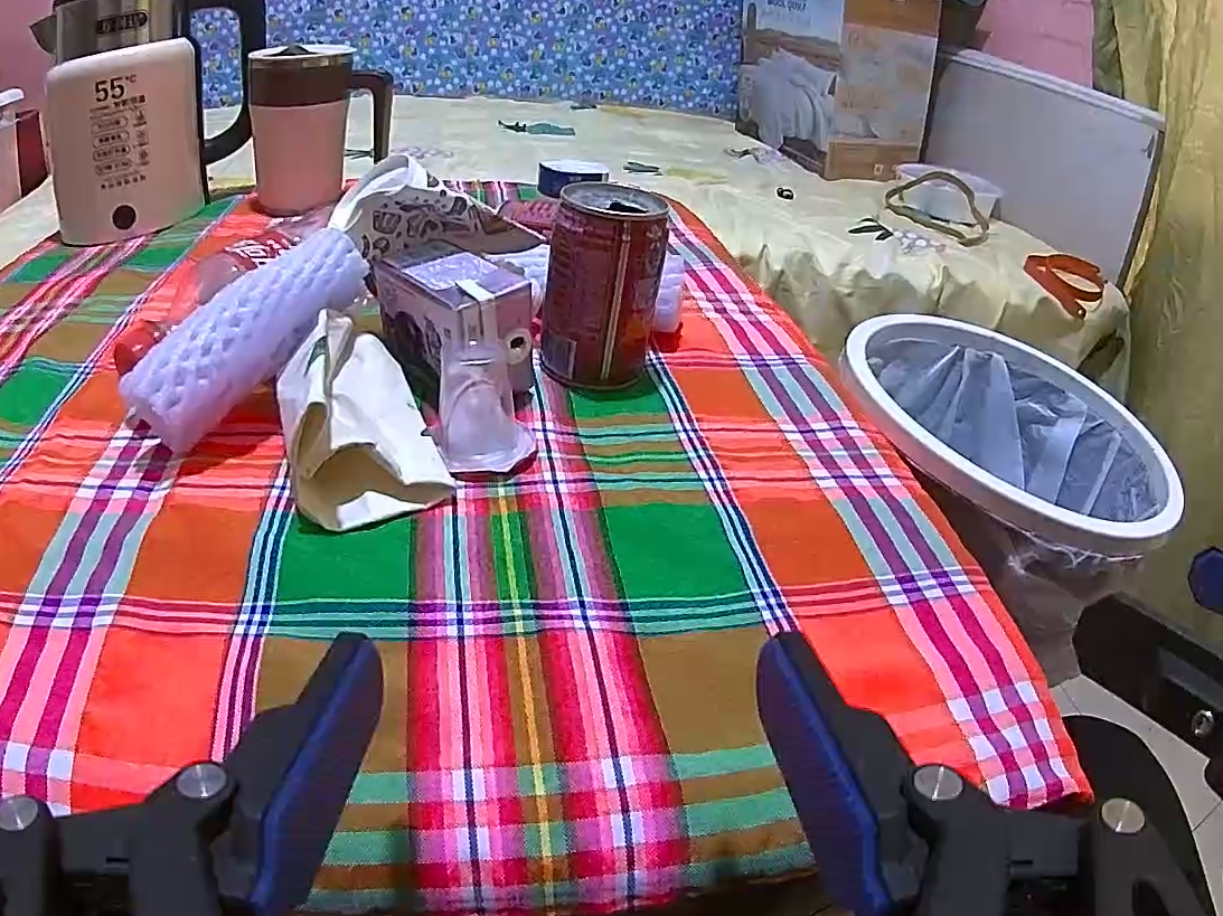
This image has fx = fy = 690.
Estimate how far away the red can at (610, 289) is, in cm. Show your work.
Real size ≈ 4.7 cm
Opposite edges: (548, 278), (655, 298)
Size in the image = √((655 − 548)² + (298 − 278)²) = 109 px
Depth = focal length × real size / size in the image = 690 × 4.7 / 109 = 29.8 cm
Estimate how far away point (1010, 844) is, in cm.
6.3
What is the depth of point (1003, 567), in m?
0.281
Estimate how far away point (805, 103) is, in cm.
128.5
